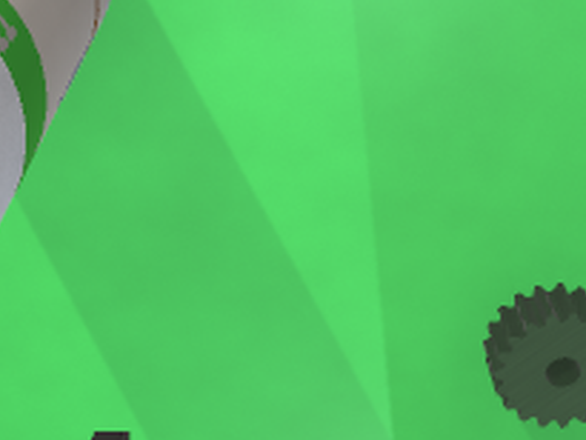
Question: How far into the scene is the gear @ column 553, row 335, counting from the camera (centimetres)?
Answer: 35.2 centimetres

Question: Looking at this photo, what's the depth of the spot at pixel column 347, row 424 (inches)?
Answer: 15.4 inches

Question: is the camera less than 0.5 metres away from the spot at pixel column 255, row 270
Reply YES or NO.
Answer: YES

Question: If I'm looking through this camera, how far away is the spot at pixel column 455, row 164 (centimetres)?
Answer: 34.1 centimetres

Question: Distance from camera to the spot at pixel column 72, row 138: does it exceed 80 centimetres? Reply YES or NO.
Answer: NO

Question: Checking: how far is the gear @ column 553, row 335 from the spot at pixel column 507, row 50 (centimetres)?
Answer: 9.8 centimetres

